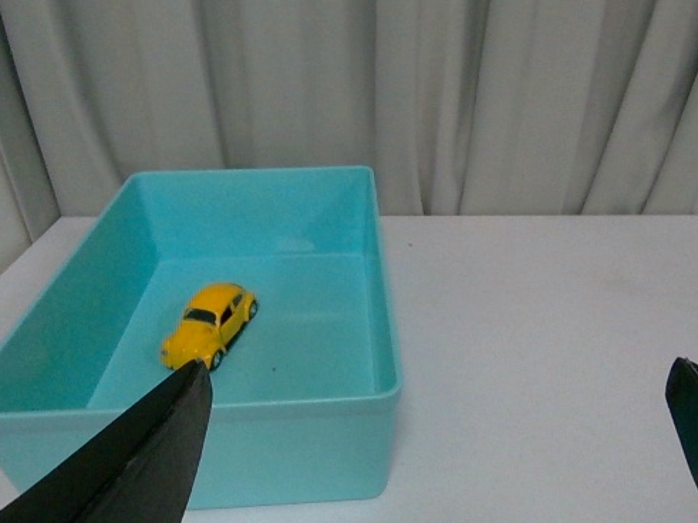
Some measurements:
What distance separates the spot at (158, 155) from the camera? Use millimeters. 618 millimeters
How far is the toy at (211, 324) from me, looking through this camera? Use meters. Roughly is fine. 0.46 meters
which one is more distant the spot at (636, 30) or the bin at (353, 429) the spot at (636, 30)
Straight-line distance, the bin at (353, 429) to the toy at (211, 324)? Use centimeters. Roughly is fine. 19 centimeters
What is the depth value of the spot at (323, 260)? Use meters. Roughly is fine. 0.61 meters
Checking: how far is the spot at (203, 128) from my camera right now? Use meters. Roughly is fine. 0.60 meters
